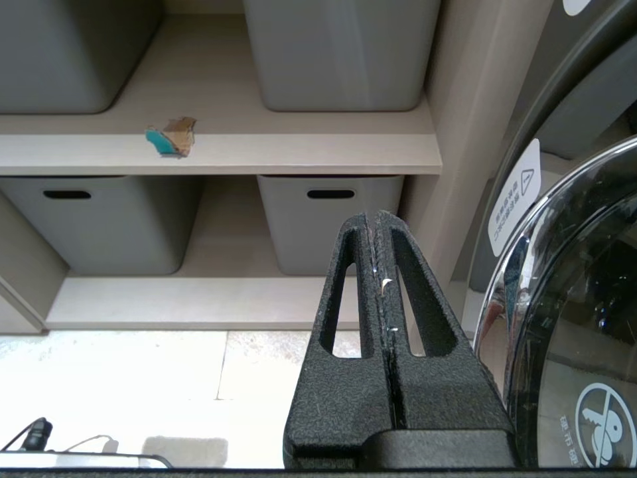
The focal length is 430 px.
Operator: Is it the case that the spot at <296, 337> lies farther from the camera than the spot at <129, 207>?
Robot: Yep
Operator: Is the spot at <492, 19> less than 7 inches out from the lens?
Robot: Nope
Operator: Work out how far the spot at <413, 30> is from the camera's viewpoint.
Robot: The spot at <413, 30> sits about 20.4 inches away.
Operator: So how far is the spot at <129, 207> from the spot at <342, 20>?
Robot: approx 19.2 inches
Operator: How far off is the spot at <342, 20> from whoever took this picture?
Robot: Somewhere near 20.1 inches.
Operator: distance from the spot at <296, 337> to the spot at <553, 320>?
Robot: Estimated: 26.5 inches.
